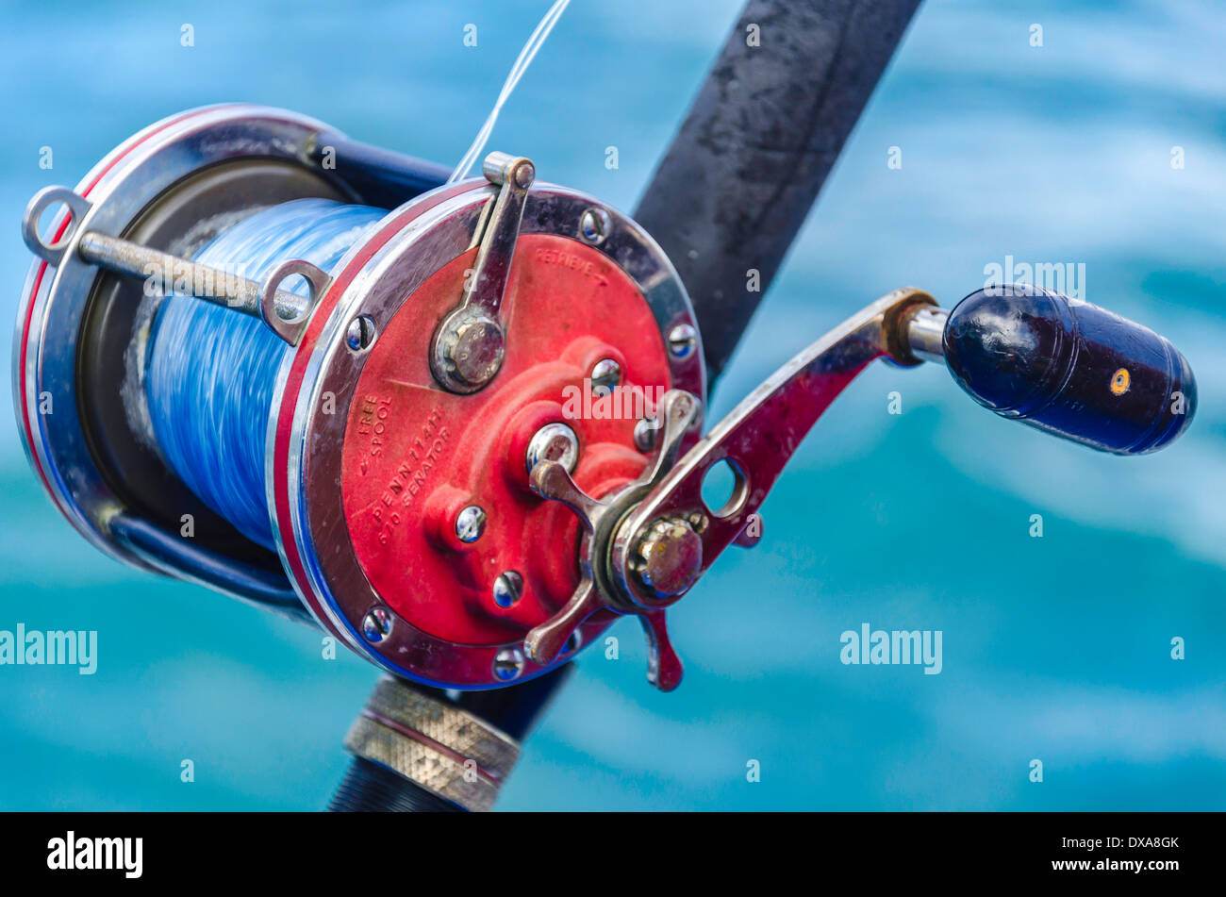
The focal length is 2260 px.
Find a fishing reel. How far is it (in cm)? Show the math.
Pixel: (452, 389)
Edge pixels: (23, 363), (1181, 431)
Size in pixels = √((1181 - 23)² + (431 - 363)²) = 1160 px
True size ≈ 21.0 cm
Distance = focal length · true size / size in pixels = 2260 · 21.0 / 1160 = 40.9 cm
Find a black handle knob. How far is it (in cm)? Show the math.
Pixel: (1069, 368)
Edge pixels: (947, 323), (1192, 412)
Size in pixels = √((1192 - 947)² + (412 - 323)²) = 261 px
True size ≈ 4.4 cm
Distance = focal length · true size / size in pixels = 2260 · 4.4 / 261 = 38.1 cm
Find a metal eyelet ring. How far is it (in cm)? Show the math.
Pixel: (301, 314)
Edge pixels: (277, 335), (306, 261)
Size in pixels = √((306 - 277)² + (335 - 261)²) = 79 px
True size ≈ 1.3 cm
Distance = focal length · true size / size in pixels = 2260 · 1.3 / 79 = 37.2 cm
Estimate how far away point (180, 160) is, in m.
0.459
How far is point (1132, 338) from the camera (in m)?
0.391
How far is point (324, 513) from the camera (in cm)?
38.2
